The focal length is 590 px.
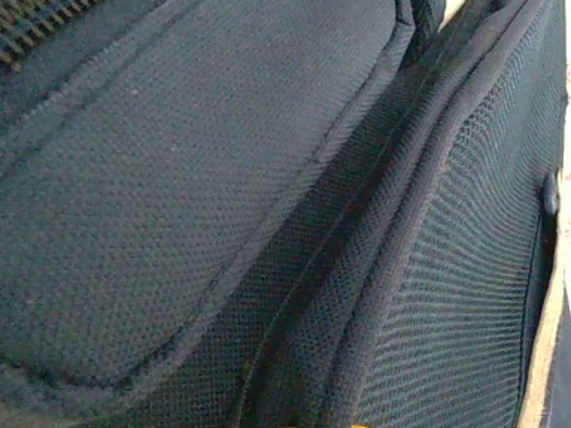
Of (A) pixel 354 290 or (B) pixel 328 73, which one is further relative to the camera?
(B) pixel 328 73

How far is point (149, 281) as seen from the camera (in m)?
0.091

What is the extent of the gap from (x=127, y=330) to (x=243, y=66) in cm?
5.1

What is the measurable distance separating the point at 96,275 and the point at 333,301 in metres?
0.036

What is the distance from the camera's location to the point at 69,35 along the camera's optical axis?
8.4 cm

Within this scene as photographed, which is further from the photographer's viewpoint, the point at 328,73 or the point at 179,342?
the point at 328,73

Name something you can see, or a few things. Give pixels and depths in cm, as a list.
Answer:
- backpack (122, 184): 8.8 cm

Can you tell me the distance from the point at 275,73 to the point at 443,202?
0.041 meters

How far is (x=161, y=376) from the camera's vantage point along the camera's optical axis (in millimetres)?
90

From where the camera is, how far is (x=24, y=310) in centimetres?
7.7

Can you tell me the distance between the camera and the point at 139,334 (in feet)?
0.294

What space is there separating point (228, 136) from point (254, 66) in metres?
0.015

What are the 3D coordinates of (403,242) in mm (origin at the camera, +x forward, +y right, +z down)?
(97, 20, 5)

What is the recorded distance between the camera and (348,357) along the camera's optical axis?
0.275ft

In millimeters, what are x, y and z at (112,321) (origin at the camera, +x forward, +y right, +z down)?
(86, -26, 16)

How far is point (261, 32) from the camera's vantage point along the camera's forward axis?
0.364ft

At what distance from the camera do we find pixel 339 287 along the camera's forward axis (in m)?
0.093
